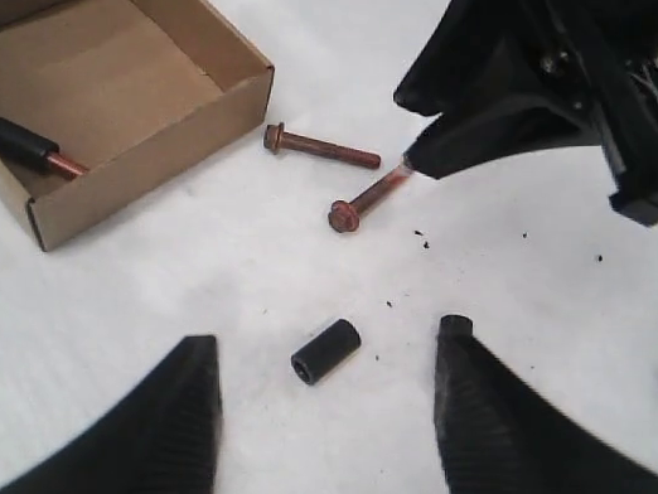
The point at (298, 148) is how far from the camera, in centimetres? 38 cm.
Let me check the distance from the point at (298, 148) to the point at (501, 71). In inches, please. 8 in.
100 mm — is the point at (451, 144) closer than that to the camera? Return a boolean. False
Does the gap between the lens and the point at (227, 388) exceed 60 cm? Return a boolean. False
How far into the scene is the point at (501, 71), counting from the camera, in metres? 0.19 m.
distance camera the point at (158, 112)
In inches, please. 14 in.
